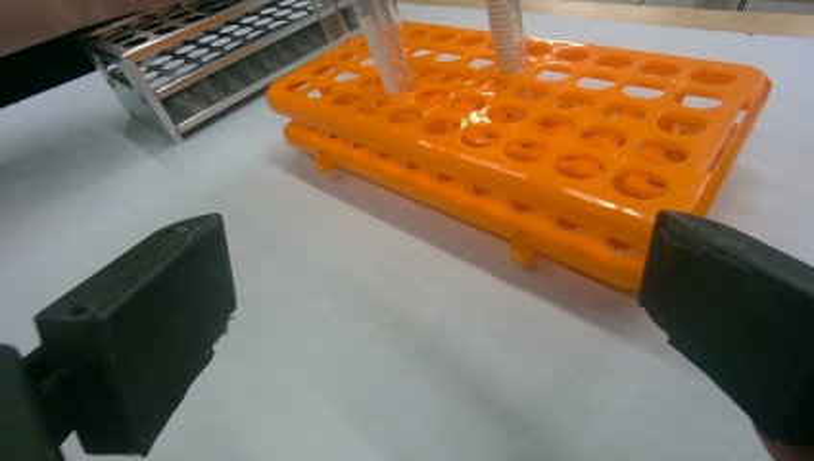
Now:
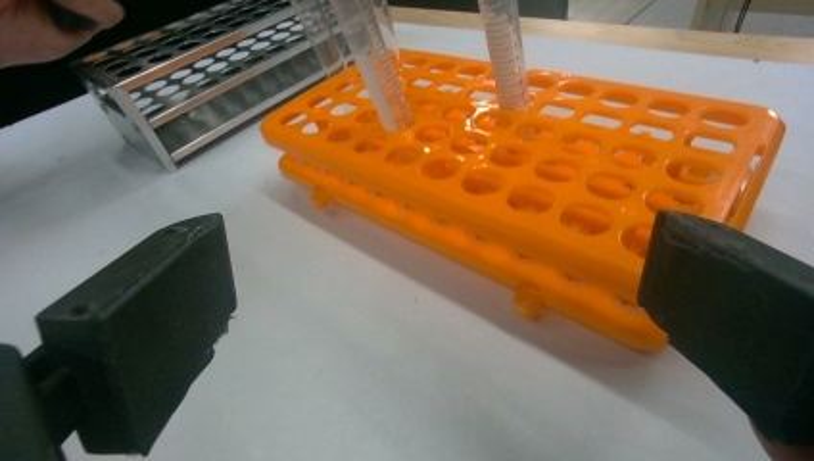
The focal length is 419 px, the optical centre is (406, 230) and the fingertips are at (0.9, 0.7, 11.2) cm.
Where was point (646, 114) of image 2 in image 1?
[638, 75]
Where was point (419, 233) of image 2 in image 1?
[420, 191]
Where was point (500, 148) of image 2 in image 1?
[498, 108]
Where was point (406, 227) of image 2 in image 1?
[407, 186]
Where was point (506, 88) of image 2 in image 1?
[504, 52]
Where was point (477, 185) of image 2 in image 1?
[477, 140]
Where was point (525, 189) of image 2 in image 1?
[523, 142]
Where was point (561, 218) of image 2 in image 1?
[557, 166]
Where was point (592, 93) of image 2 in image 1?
[587, 57]
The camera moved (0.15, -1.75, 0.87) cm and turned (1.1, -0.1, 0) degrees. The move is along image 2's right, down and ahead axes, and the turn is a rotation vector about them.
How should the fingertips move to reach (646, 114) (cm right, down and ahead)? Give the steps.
In image 1: (638, 75)
Lens distortion: small
Without the rotation = (638, 75) rotated by (-1.1, 0.1, 0) degrees = (637, 84)
Disparity in y = 84 − 114 = -30 px
Pixels from centre = 84 − 230 = -146 px
Depth = (focal length × move down − pixels from centre × move ahead) ÷ disparity = (419 × (-1.75) − (-146) × 0.87) ÷ (-30) = (-733.25 − (-127.02)) ÷ (-30) = -606.23 ÷ (-30) = 20.2 cm
Right of the camera = (x − centre x) × depth ÷ focal length = (646 − 406) × 20.2 ÷ 419 = 11.6 cm
Down from the camera = (y − centre y) × depth ÷ focal length = (114 − 230) × 20.2 ÷ 419 = -5.6 cm
Offset = (right, down, depth) − fingertips = (11.6, -5.6, 20.2) − (0.9, 0.7, 11.2) = (10.7, -6.3, 9.0) cm
Would the fingertips close on that exact spot? no
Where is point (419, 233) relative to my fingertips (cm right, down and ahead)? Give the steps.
In image 1: (420, 191)
Lens distortion: small
Without the rotation = (420, 191) rotated by (-1.1, 0.1, 0) degrees = (421, 199)
Disparity in y = 199 − 233 = -34 px
Pixels from centre = 199 − 230 = -31 px
Depth = (focal length × move down − pixels from centre × move ahead) ÷ disparity = (419 × (-1.75) − (-31) × 0.87) ÷ (-34) = (-733.25 − (-26.97)) ÷ (-34) = -706.28 ÷ (-34) = 20.8 cm
Right of the camera = (x − centre x) × depth ÷ focal length = (419 − 406) × 20.8 ÷ 419 = 0.6 cm
Down from the camera = (y − centre y) × depth ÷ focal length = (233 − 230) × 20.8 ÷ 419 = 0.1 cm
Offset = (right, down, depth) − fingertips = (0.6, 0.1, 20.8) − (0.9, 0.7, 11.2) = (-0.3, -0.6, 9.6) cm
Would the fingertips close on that exact spot? no
